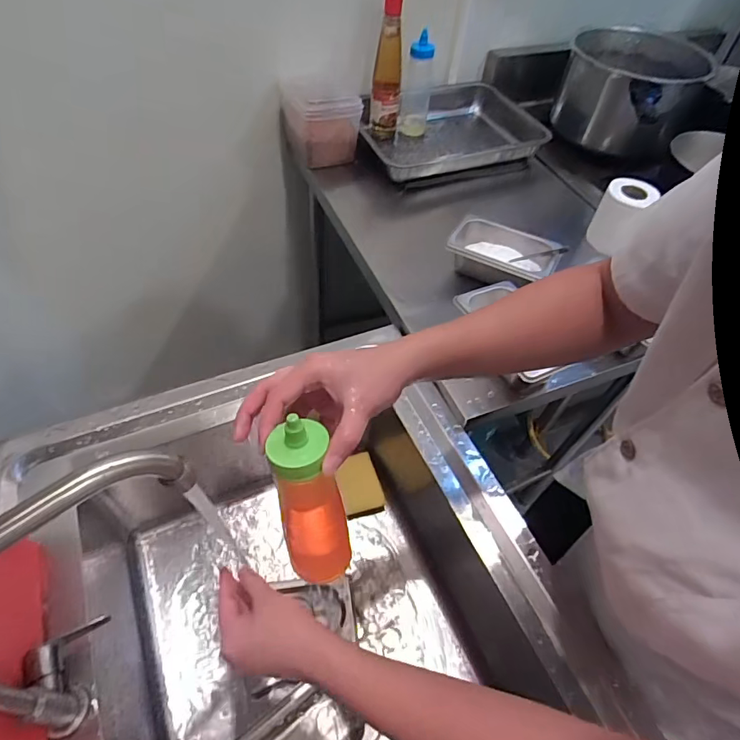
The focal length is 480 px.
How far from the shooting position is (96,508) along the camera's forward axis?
637 millimetres

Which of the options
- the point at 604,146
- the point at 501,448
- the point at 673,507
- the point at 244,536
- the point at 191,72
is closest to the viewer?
the point at 673,507

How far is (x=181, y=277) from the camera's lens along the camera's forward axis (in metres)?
1.29

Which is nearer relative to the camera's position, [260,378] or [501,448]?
[260,378]

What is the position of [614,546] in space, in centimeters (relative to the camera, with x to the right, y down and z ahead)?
(19.3, 14.0, 38.4)

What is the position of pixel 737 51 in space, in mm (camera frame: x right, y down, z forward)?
(981, -850, 1294)

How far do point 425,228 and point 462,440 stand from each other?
0.53m

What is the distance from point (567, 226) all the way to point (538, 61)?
43.5 cm

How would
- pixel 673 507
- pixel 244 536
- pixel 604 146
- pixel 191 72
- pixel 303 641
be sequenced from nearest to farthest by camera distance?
pixel 673 507 < pixel 303 641 < pixel 244 536 < pixel 191 72 < pixel 604 146

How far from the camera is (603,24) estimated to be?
118.2 cm

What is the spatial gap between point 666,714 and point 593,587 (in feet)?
0.40

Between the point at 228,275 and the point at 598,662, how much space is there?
1.20 meters

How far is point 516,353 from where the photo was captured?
441mm

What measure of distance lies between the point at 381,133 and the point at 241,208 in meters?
0.39

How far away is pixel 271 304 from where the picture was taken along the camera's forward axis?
1.46 metres

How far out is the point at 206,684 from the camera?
2.122 ft

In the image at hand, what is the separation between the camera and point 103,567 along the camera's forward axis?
0.64 metres

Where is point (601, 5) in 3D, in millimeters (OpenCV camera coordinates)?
(541, -853, 1135)

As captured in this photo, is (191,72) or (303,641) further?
(191,72)

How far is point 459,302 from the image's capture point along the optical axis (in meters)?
0.71

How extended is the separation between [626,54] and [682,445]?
44.57 inches

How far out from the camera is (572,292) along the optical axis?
445 mm

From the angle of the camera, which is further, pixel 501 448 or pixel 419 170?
pixel 501 448
